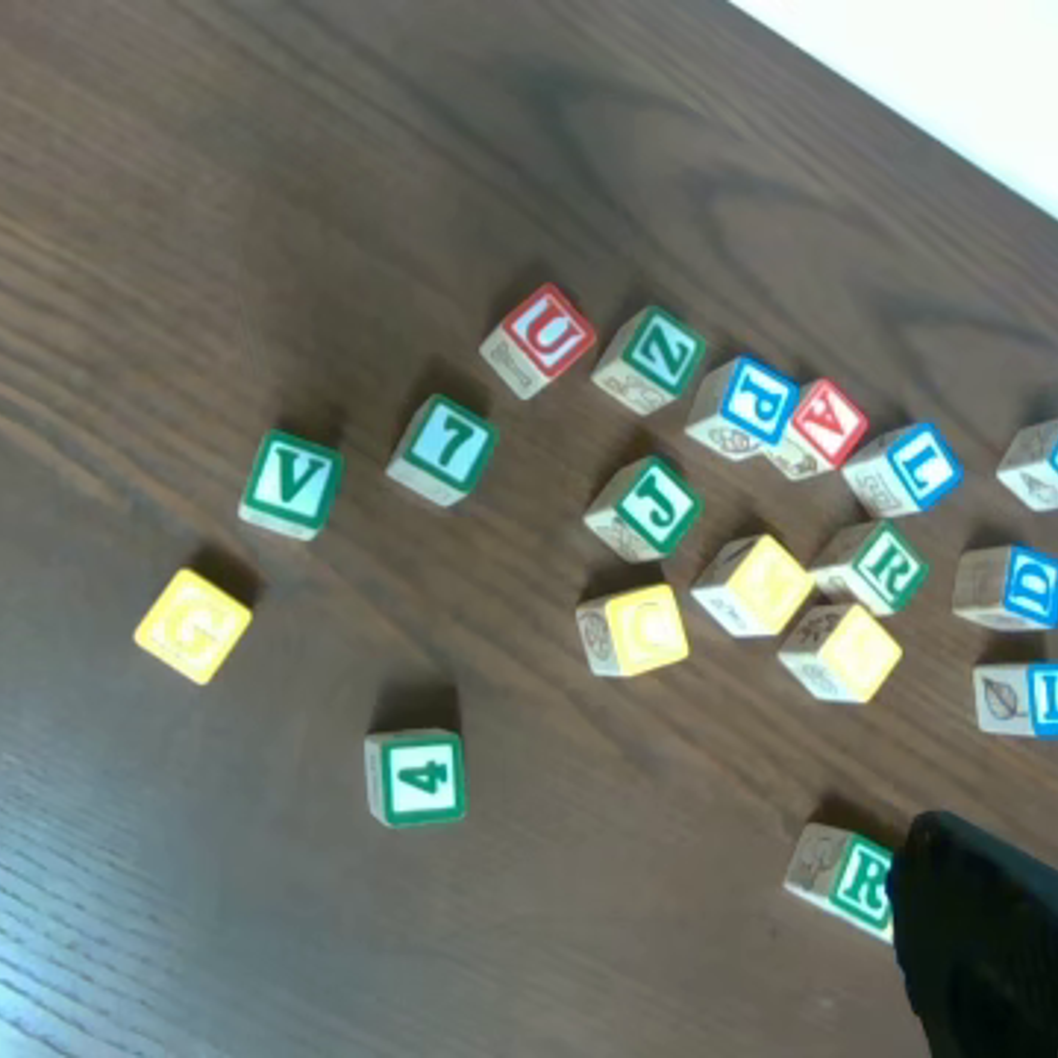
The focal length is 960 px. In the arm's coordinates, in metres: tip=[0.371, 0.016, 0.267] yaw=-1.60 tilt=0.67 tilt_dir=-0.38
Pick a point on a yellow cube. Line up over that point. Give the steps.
Yellow cube: pixel (195, 624)
Spot straight below the gripper: (232, 733)
Error right in the image ≈ -0.017 m
Error up in the image ≈ 0.039 m
Image right, in the arm's axes = (cos(yaw), sin(yaw)) = (cos(-1.60), sin(-1.60)) = (-0.029, -1.000)
Image up, in the arm's axes = (-sin(yaw), cos(yaw)) = (1.000, -0.029)
Move = error right · image right + error up · image up = -0.017 · (-0.029, -1.000) + 0.039 · (1.000, -0.029) = (0.039, 0.016) m
New position = tip + move = (0.371, 0.016) + (0.039, 0.016) = (0.410, 0.032) m
Distance to move = √(0.039² + 0.016²) = 0.042 m
Lined up before moving (within 0.02 m)? 0.042 ≥ 0.02, so no
